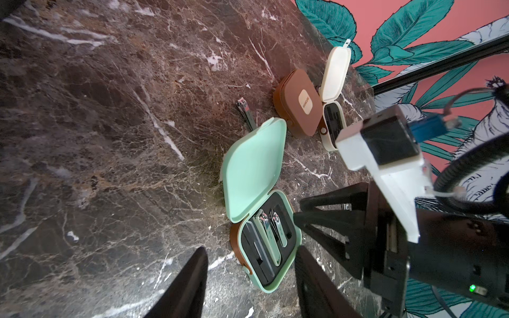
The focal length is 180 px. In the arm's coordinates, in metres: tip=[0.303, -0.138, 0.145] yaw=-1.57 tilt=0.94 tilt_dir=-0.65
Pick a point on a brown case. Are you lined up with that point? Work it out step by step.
Brown case: at (297, 101)
Going straight down, the gripper lands at: (172, 226)
Offset right in the picture ≈ 0.194 m
Offset up in the picture ≈ 0.192 m
Picture right, in the arm's axes = (cos(yaw), sin(yaw)) = (cos(-1.57), sin(-1.57)) = (0.001, -1.000)
Picture up, in the arm's axes = (-sin(yaw), cos(yaw)) = (1.000, 0.001)
Move = offset right × picture right + offset up × picture up = 0.194 × (0.001, -1.000) + 0.192 × (1.000, 0.001) = (0.192, -0.194) m
Target = tip + move = (0.303, -0.138) + (0.192, -0.194) = (0.495, -0.332) m
Length of the move = √(0.192² + (-0.194)²) = 0.273 m
Lined up (within 0.02 m)? 0.273 ≥ 0.02, so no
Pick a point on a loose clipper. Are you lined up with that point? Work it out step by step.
Loose clipper: at (246, 113)
Going straight down, the gripper lands at: (172, 226)
Offset right in the picture ≈ 0.091 m
Offset up in the picture ≈ 0.147 m
Picture right, in the arm's axes = (cos(yaw), sin(yaw)) = (cos(-1.57), sin(-1.57)) = (0.001, -1.000)
Picture up, in the arm's axes = (-sin(yaw), cos(yaw)) = (1.000, 0.001)
Move = offset right × picture right + offset up × picture up = 0.091 × (0.001, -1.000) + 0.147 × (1.000, 0.001) = (0.147, -0.091) m
Target = tip + move = (0.303, -0.138) + (0.147, -0.091) = (0.450, -0.229) m
Length of the move = √(0.147² + (-0.091)²) = 0.173 m
Lined up (within 0.02 m)? 0.173 ≥ 0.02, so no
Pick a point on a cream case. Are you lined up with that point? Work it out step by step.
Cream case: at (334, 71)
Going straight down, the gripper lands at: (172, 226)
Offset right in the picture ≈ 0.294 m
Offset up in the picture ≈ 0.280 m
Picture right, in the arm's axes = (cos(yaw), sin(yaw)) = (cos(-1.57), sin(-1.57)) = (0.001, -1.000)
Picture up, in the arm's axes = (-sin(yaw), cos(yaw)) = (1.000, 0.001)
Move = offset right × picture right + offset up × picture up = 0.294 × (0.001, -1.000) + 0.280 × (1.000, 0.001) = (0.280, -0.294) m
Target = tip + move = (0.303, -0.138) + (0.280, -0.294) = (0.583, -0.432) m
Length of the move = √(0.280² + (-0.294)²) = 0.406 m
Lined up (within 0.02 m)? 0.406 ≥ 0.02, so no
